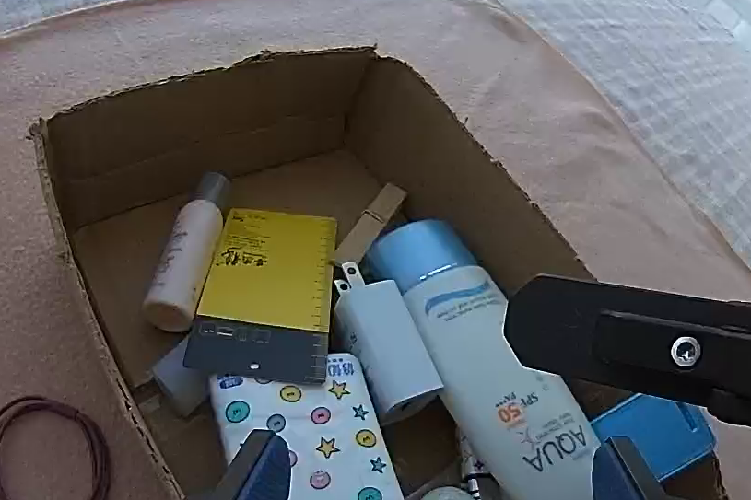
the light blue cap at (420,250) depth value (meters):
0.232
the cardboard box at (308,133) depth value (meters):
0.267
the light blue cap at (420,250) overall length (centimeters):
4.0
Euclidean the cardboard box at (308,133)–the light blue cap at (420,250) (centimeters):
9.0
